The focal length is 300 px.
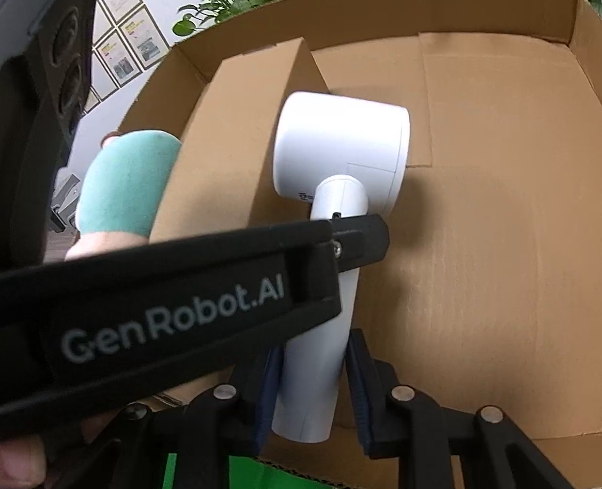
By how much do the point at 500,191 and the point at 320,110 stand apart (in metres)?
0.123

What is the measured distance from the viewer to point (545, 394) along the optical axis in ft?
0.339

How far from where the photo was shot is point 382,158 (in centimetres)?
11.4

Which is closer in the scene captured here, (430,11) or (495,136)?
(495,136)

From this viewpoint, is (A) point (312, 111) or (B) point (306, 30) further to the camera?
(B) point (306, 30)

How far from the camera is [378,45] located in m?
0.240

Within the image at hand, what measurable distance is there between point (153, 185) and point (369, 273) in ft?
0.496

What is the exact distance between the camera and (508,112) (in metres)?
0.165

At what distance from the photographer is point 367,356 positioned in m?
0.097

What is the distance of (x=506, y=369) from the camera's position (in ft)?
0.392

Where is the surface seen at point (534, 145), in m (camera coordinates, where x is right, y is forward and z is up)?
(0.160, 0.150, 0.071)

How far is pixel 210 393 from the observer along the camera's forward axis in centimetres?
7.5

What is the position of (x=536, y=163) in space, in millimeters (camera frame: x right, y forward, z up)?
(155, 146, 55)

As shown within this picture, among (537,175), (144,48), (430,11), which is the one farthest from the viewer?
(144,48)

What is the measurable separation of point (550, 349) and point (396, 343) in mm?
92

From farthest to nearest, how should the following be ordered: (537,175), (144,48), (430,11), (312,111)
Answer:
(144,48), (430,11), (537,175), (312,111)

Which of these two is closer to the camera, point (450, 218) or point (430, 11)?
point (450, 218)

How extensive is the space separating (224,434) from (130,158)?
0.603 ft

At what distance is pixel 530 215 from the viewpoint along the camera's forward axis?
0.458 ft

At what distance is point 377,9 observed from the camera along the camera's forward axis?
0.689ft

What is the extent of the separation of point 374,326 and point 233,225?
3.69 inches

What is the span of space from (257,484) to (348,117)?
212 mm

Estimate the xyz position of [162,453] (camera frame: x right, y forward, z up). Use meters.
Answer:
(-0.040, 0.062, -0.058)
